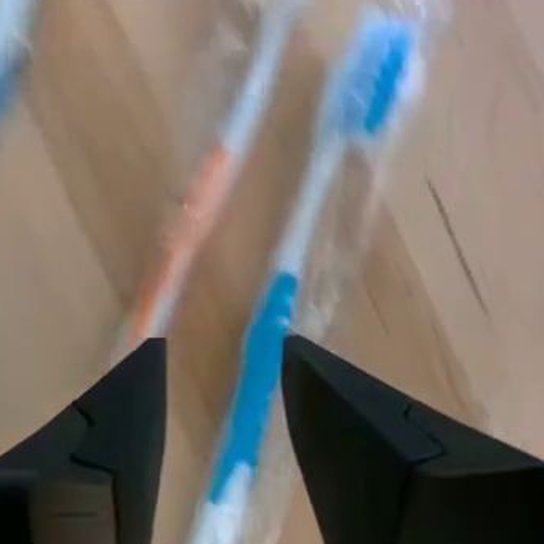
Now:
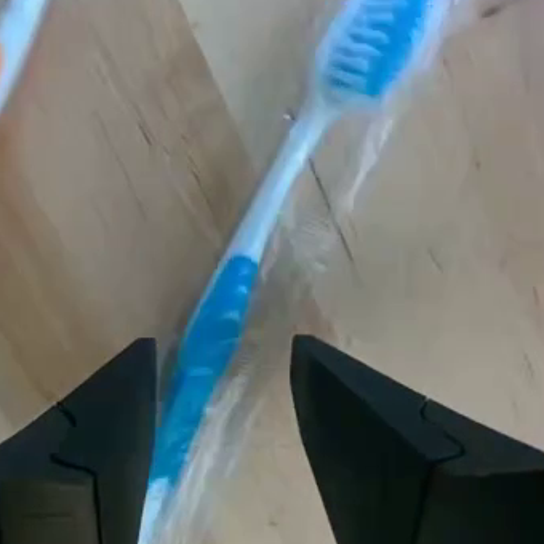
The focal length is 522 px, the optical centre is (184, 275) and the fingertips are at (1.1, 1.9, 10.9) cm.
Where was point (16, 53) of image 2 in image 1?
[236, 149]
